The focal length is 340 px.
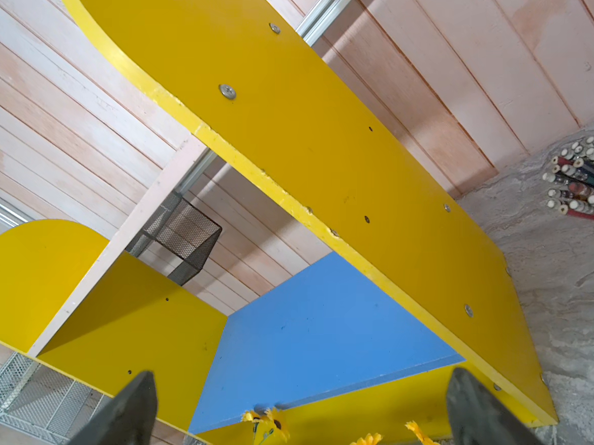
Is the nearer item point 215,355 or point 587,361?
point 587,361

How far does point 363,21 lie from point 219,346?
1.905 ft

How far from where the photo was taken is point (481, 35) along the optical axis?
43.4 cm

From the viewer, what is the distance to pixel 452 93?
1.616 ft

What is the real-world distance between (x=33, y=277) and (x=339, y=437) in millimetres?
518

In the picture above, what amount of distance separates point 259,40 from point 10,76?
0.672 m

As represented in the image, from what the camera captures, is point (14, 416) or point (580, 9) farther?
point (14, 416)

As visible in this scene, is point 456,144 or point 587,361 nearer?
point 587,361

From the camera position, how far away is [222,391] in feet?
1.859

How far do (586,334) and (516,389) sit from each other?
11.4 centimetres

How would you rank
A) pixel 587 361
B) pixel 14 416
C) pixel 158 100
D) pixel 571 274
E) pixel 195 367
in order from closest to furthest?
pixel 158 100, pixel 587 361, pixel 571 274, pixel 195 367, pixel 14 416

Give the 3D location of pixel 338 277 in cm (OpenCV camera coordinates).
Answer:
(5.9, 7.2, 49.4)

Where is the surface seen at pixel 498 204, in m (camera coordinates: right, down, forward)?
(0.311, -0.027, 0.517)

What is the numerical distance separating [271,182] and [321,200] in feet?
0.132

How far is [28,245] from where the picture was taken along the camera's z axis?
558 mm

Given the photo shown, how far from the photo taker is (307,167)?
233 mm

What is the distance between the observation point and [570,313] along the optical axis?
36.6 centimetres

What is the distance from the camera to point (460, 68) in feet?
1.533

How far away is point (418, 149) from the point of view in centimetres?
56.8

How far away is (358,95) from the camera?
1.748 ft

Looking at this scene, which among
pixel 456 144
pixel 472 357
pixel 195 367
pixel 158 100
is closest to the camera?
pixel 158 100

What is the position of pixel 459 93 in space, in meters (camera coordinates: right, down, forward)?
(0.242, -0.181, 0.490)

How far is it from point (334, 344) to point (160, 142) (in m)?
0.511
